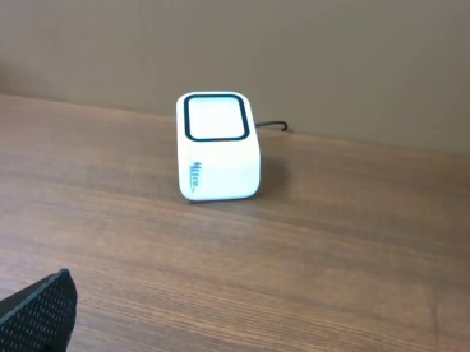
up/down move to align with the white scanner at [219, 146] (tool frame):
down 11.8 cm
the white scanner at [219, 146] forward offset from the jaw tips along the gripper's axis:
33.4 cm
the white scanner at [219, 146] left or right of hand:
left
